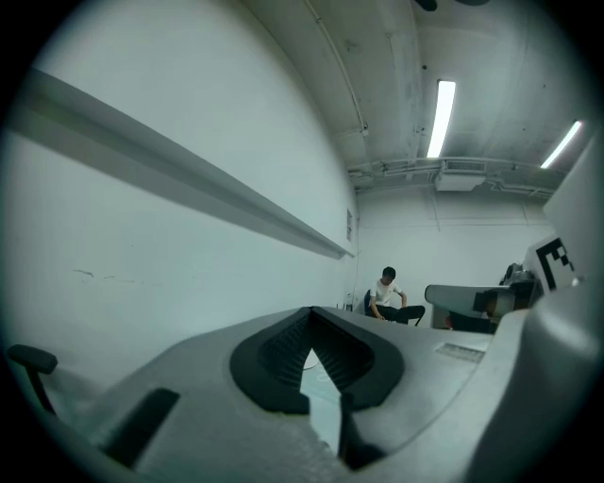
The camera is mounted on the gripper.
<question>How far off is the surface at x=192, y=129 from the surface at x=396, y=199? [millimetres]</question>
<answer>3537 millimetres</answer>
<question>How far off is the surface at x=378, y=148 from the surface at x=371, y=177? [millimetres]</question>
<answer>688 millimetres</answer>
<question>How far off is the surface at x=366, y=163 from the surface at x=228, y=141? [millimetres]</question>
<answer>2496 millimetres</answer>
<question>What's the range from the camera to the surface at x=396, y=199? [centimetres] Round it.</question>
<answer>281 centimetres</answer>
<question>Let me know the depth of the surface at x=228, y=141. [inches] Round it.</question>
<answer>21 inches</answer>
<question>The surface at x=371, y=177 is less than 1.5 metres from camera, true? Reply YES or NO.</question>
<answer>NO</answer>
